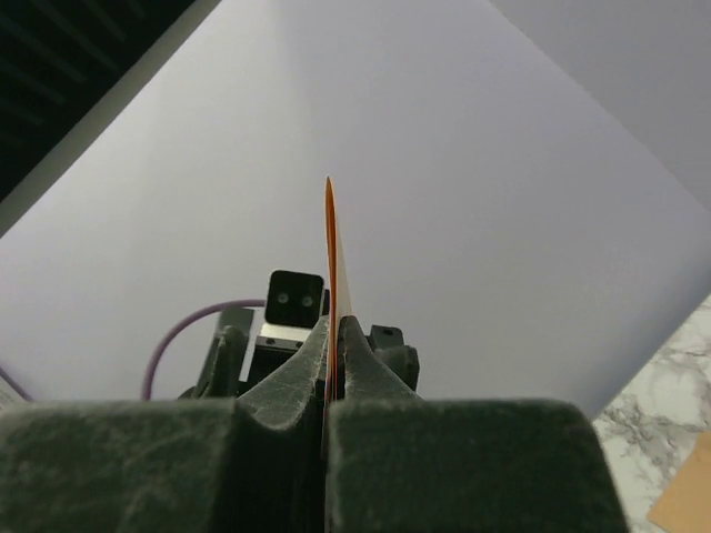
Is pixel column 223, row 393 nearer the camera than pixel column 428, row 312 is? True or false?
true
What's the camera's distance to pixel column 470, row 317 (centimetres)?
around 74.6 cm
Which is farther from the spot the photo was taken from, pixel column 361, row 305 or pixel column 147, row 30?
pixel column 147, row 30
